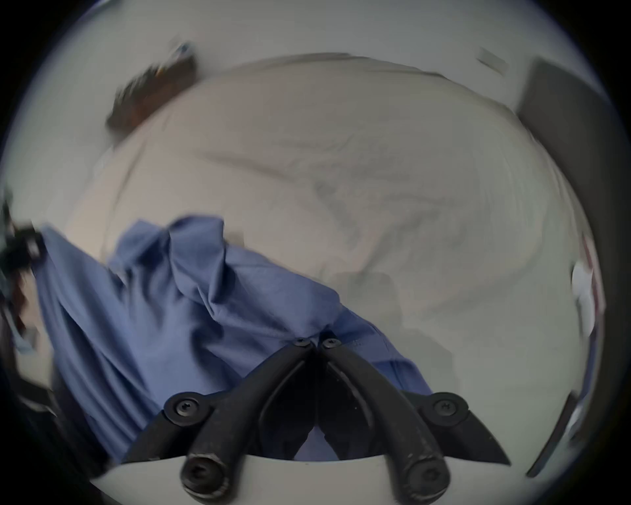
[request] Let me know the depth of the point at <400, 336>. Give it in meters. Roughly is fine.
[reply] 0.12 m
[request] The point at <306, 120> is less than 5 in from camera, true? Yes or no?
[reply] no
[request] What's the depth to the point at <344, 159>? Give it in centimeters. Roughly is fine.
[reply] 21 cm
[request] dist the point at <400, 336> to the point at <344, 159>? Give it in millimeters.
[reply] 200 mm
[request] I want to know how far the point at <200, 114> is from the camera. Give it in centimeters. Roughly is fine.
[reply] 38 cm
